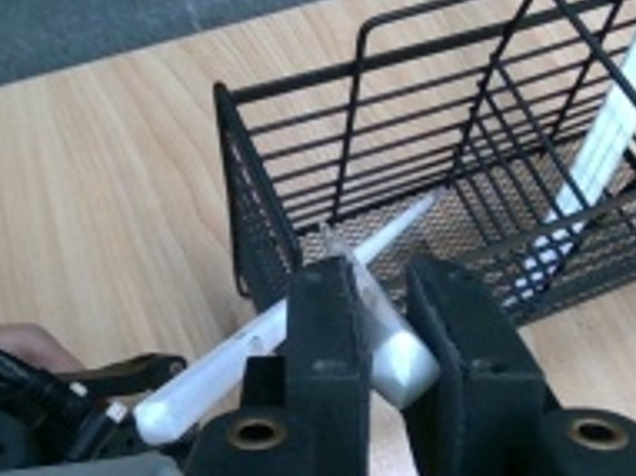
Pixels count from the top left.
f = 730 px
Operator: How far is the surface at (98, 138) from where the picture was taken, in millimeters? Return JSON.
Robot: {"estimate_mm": 393}
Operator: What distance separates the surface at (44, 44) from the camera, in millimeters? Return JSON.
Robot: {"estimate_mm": 1324}
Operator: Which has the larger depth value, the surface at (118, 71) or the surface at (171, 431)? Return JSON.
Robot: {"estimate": "surface at (118, 71)"}
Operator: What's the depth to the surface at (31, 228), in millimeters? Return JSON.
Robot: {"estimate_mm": 361}
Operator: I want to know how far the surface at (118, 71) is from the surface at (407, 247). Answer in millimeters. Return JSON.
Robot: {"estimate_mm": 198}
